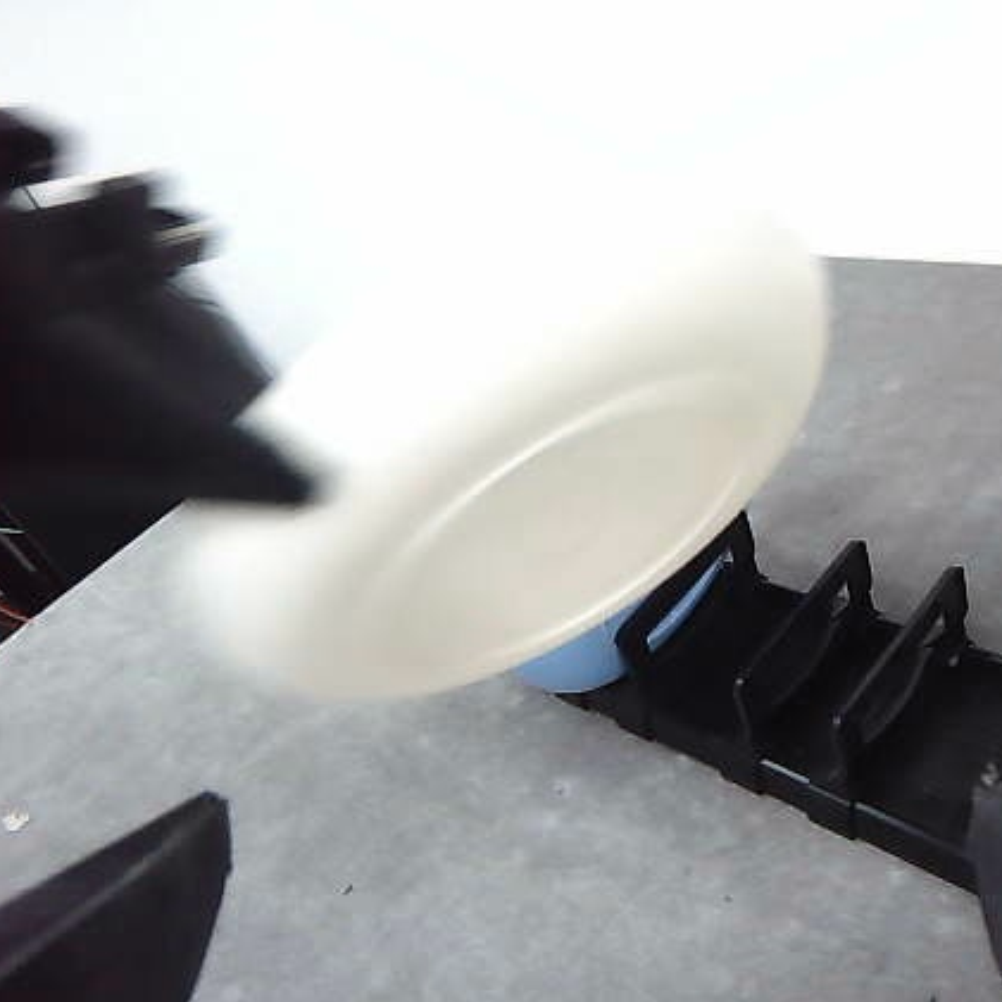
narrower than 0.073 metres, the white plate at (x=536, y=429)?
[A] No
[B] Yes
[A]
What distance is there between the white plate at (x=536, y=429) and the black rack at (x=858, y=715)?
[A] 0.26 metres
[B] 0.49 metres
[A]
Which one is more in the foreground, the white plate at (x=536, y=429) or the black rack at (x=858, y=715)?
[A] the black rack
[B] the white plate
[B]
